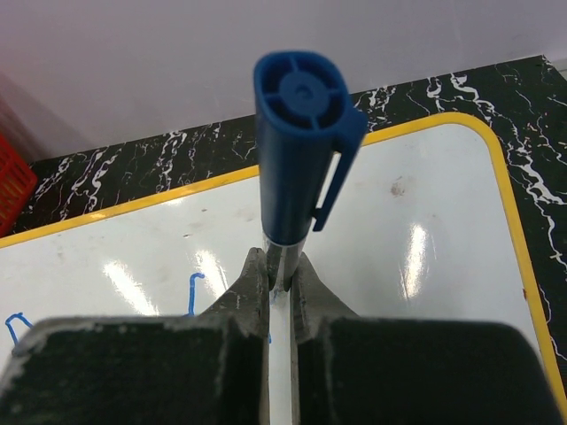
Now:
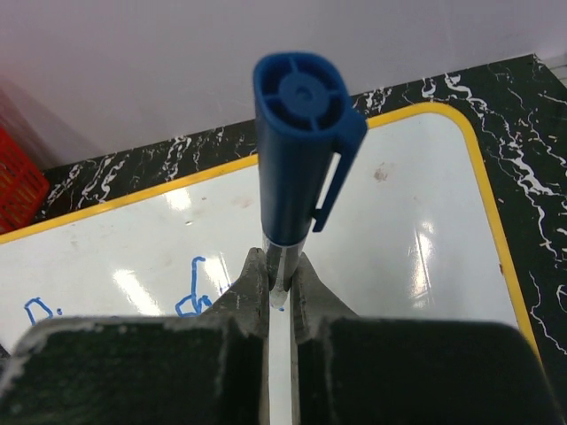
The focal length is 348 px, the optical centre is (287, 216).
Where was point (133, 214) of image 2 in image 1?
[126, 225]
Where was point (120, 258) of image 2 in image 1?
[111, 272]
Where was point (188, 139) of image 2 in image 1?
[183, 134]
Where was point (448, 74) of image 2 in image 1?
[454, 74]
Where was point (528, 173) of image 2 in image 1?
[537, 180]
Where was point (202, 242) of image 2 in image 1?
[201, 257]
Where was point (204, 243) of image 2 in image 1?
[203, 259]
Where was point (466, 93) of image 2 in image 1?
[473, 94]
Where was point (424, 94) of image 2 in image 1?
[430, 94]
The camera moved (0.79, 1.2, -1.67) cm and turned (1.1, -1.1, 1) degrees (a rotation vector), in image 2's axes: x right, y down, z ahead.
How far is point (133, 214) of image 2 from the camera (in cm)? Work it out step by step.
Match in image 1: (126, 225)
Lens distortion: small
With the camera's turn undone = (126, 225) rotated by (-1.1, 1.1, -1) degrees = (134, 234)
Disparity in y = 234 - 214 = 20 px
Pixels from centre = 234 - 216 = 18 px
Depth = (focal length · move down - pixels from centre · move ahead) / disparity = (348 · 1.2 - 18 · (-1.67)) / 20 = (417.6 - (-30.06)) / 20 = 447.66 / 20 = 22.4 cm
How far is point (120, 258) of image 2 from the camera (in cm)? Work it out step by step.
Match in image 1: (111, 272)
Lens distortion: small
With the camera's turn undone = (111, 272) rotated by (-1.1, 1.1, -1) degrees = (120, 281)
Disparity in y = 281 - 258 = 23 px
Pixels from centre = 281 - 216 = 65 px
Depth = (focal length · move down - pixels from centre · move ahead) / disparity = (348 · 1.2 - 65 · (-1.67)) / 23 = (417.6 - (-108.55)) / 23 = 526.15 / 23 = 22.9 cm
